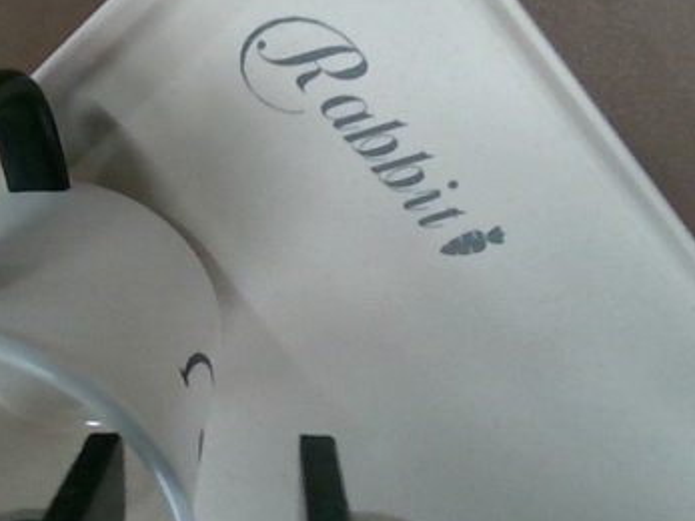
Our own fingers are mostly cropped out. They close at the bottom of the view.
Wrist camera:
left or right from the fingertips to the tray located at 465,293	right
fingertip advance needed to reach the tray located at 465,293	5.7 cm
